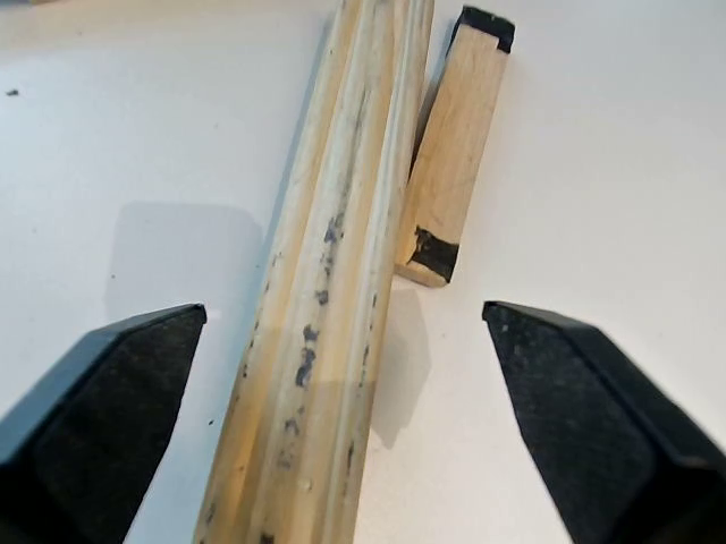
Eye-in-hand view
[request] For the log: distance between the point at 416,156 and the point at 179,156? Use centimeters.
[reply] I'd say 9.5 cm.
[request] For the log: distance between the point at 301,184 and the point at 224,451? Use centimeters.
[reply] I'd say 8.1 cm.
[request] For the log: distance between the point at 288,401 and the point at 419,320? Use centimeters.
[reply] I'd say 6.4 cm.
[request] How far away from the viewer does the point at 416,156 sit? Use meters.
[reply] Estimated at 0.136 m.
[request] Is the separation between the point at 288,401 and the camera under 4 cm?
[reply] No
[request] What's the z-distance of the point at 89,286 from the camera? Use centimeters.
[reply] Looks like 12.3 cm.
